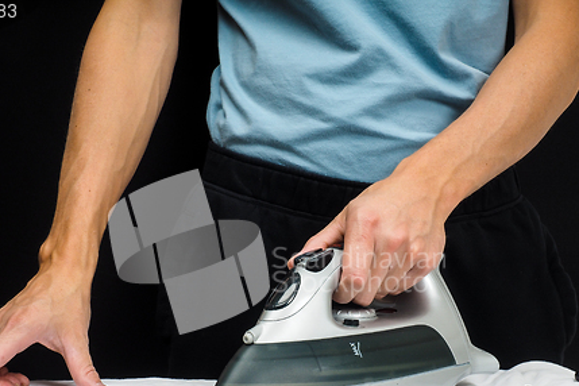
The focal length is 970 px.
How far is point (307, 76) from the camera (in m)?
1.058
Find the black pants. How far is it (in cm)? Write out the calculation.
Location: (473, 266)
Edges: (161, 290), (570, 282)
Size in pixels = √((570 - 161)² + (290 - 282)²) = 409 px
True size ≈ 46.6 cm
Distance from the camera = focal length × true size / size in pixels = 970 × 46.6 / 409 = 110.5 cm
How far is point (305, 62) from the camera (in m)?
1.059
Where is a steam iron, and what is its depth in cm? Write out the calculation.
Location: (343, 354)
Edges: (219, 378), (464, 332)
Size in pixels = √((464 - 219)² + (378 - 332)²) = 249 px
True size ≈ 21.2 cm
Distance from the camera = focal length × true size / size in pixels = 970 × 21.2 / 249 = 82.6 cm
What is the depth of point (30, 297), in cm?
95.5
